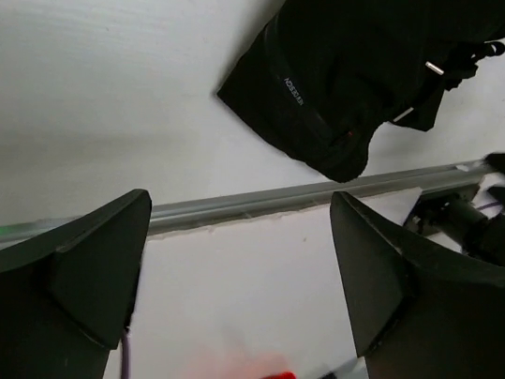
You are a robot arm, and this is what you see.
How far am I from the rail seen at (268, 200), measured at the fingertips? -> That's about 21.6 centimeters.
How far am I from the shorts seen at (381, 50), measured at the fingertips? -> That's about 15.7 centimeters.
